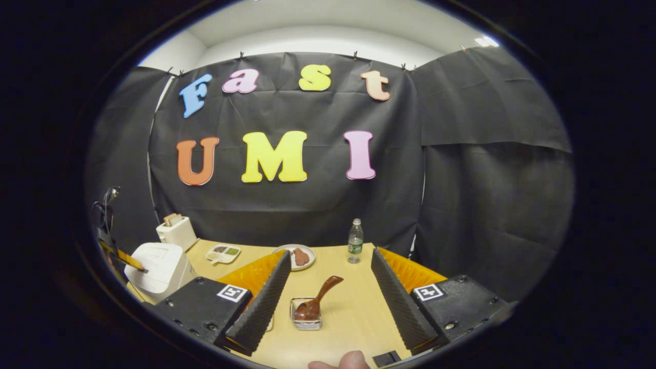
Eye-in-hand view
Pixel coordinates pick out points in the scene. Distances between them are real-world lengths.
Question: Work out how far pixel (299, 164) is from pixel (455, 256). A rough figure will do. Answer in a sentence.
Answer: Between pixel (299, 164) and pixel (455, 256), the distance is 107 centimeters.

Question: Need the closer of pixel (366, 107) and pixel (455, 256) to the camera. Answer in a sentence.
Answer: Of the two, pixel (366, 107) and pixel (455, 256), the one nearest the camera is pixel (455, 256).

Question: Pixel (308, 78) closer than 200 centimeters to the lens?
Answer: yep

Question: Depth reading at pixel (299, 164)? A rough figure will do. Answer in a sentence.
Answer: The camera sees pixel (299, 164) at a depth of 89 centimeters.

Question: How far is pixel (342, 287) from where the picture was taken? A rough figure will do. Answer in a sentence.
Answer: The distance from the camera to pixel (342, 287) is 48 centimeters.

Question: Camera-to-pixel (212, 213) range? A rough figure will do. Answer in a sentence.
Answer: Along the camera's viewing axis, pixel (212, 213) is 78 centimeters out.

Question: Depth reading at pixel (407, 72)? A rough figure will do. Answer in a sentence.
Answer: The estimated depth of pixel (407, 72) from the camera is 94 centimeters.

